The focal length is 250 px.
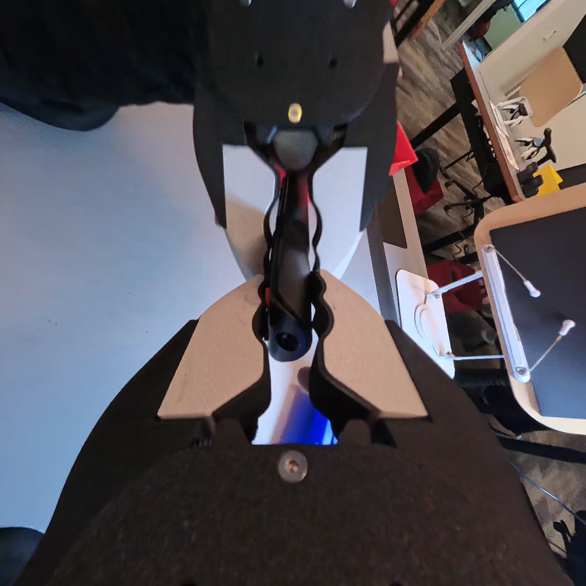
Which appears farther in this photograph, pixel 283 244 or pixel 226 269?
pixel 226 269

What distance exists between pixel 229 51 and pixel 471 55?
8.356 ft

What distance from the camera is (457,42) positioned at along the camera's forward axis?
470.1 cm

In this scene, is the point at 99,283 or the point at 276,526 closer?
the point at 276,526

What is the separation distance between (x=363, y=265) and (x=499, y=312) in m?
0.22

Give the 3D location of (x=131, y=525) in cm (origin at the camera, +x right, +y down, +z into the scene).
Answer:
(-2.8, 4.0, 4.2)

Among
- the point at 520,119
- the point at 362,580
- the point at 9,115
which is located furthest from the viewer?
the point at 520,119

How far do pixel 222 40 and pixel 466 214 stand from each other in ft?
11.48

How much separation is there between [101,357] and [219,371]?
0.751ft

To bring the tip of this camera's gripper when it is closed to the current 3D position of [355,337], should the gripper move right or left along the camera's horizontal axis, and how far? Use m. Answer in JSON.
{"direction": "right", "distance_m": 0.022}

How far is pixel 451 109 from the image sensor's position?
199.6cm

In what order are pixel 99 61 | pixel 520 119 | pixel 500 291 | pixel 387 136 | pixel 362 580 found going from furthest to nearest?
pixel 520 119, pixel 500 291, pixel 99 61, pixel 387 136, pixel 362 580

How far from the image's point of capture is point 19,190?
0.766ft

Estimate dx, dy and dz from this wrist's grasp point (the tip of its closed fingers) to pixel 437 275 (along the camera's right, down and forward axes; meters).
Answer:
(0.999, -0.113, 1.554)

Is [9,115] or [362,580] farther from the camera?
[9,115]

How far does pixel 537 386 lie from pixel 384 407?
430 mm

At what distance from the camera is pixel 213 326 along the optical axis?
91 mm

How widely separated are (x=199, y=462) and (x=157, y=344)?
0.804 feet

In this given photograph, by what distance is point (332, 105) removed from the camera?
108mm

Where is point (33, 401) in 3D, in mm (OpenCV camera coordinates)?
(-214, 90, 203)

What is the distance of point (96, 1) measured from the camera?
0.17m

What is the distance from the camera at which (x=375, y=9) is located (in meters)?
0.10

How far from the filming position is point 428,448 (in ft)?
0.18

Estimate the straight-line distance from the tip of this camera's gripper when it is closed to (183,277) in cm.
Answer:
19.7

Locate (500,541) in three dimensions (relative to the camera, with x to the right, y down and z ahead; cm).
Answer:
(3.4, 4.1, 4.0)

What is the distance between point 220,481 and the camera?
47mm

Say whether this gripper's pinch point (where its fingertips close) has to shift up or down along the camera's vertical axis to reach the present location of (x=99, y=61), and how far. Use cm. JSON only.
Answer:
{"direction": "up", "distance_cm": 17.4}
